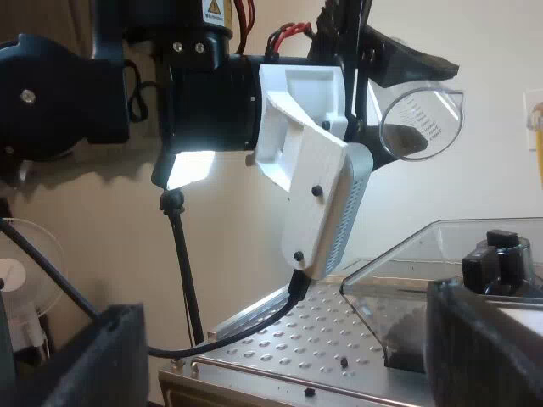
Depth comparison of the black knob at pixel [501, 254] and the thin black stand at pixel [182, 271]: the farther is the thin black stand.
The distance from the camera to the surface at [454, 199] is 117 centimetres.
Taking depth into account, the thin black stand at pixel [182, 271] and the black knob at pixel [501, 254] are 112 centimetres apart.
The segment joining the surface at [454, 199] and the surface at [91, 244] has a length of 177 centimetres.
The surface at [91, 244] appears at a camera distance of 240 centimetres.
In camera coordinates, the surface at [176, 327] has a depth of 209 centimetres.
Judging by eye, the surface at [492, 191] is 110 centimetres from the camera.
